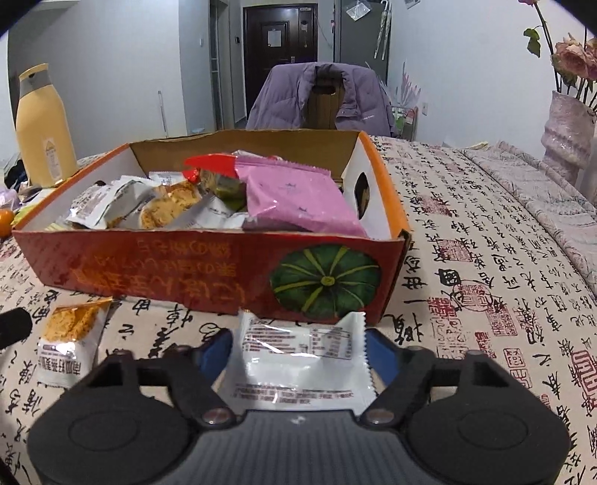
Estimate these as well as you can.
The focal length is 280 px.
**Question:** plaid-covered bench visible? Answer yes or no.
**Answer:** No.

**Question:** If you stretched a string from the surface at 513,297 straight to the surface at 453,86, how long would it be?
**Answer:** That's roughly 144.0 cm.

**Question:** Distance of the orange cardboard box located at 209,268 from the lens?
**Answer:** Estimated at 14.9 cm.

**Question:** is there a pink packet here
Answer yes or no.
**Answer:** Yes.

